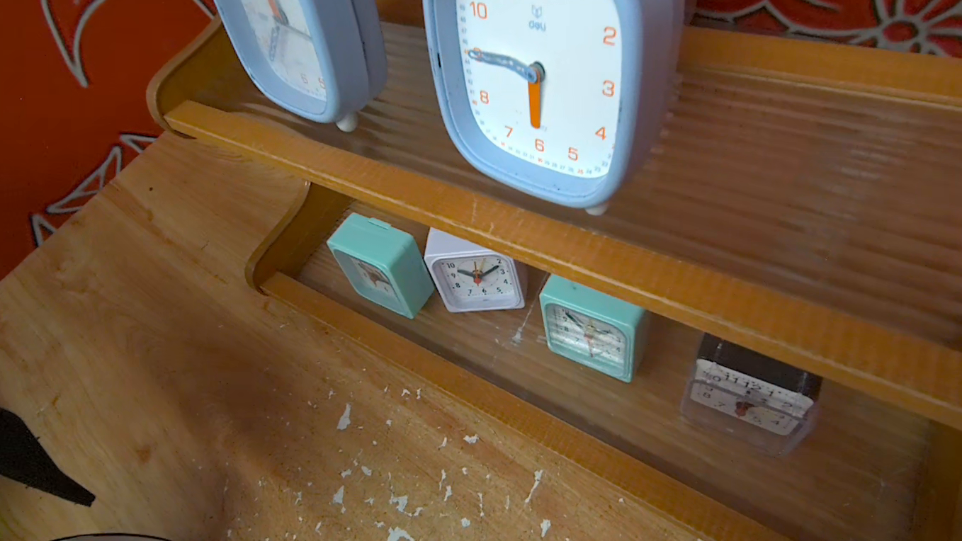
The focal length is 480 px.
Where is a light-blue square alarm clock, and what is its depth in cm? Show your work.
Pixel: (375, 252)
Endpoints: (338, 228), (428, 297)
Size in the image = √((428 − 338)² + (297 − 228)²) = 113 px
Physical size ≈ 7.9 cm
Depth = focal length × physical size ÷ size in the image = 480 × 7.9 ÷ 113 = 33.6 cm
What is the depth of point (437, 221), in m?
0.22
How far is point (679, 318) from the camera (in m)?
0.18
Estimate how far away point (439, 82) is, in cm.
19.9
